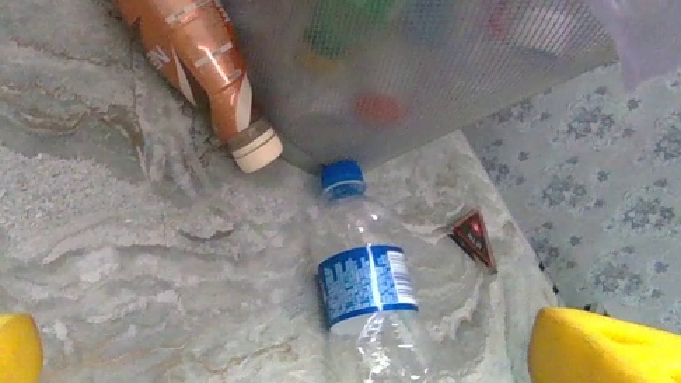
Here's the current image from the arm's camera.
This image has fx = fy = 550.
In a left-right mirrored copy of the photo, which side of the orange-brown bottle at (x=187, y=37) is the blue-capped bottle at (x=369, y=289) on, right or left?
left
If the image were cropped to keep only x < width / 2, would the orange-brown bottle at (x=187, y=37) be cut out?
no
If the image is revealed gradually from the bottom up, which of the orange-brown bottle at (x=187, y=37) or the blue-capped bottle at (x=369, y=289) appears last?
the orange-brown bottle
